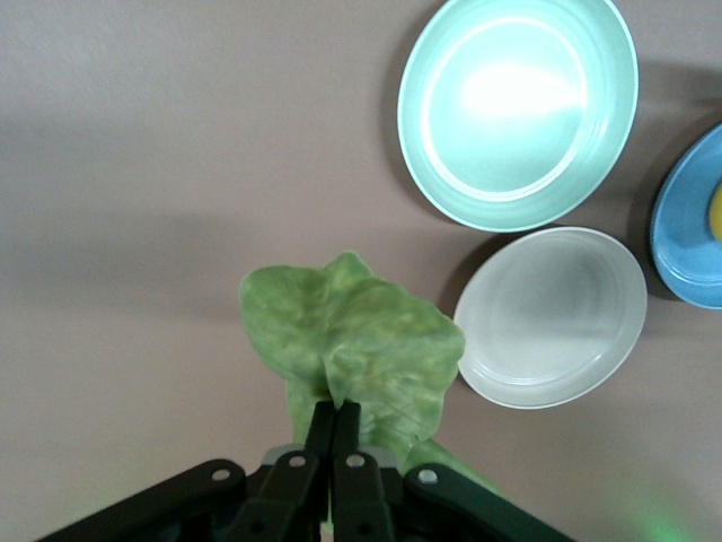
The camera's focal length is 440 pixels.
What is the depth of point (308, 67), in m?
0.34
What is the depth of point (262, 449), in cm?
47.1
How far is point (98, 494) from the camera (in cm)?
47.1
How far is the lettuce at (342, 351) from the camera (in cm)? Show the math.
Real size ≈ 7.7 cm
Edge pixels: (244, 328), (453, 378)
Apparent size = sqrt((453 - 244)^2 + (378 - 328)^2) = 215 px
Depth = focal length * real size / apparent size = 440 * 7.7 / 215 = 15.8 cm
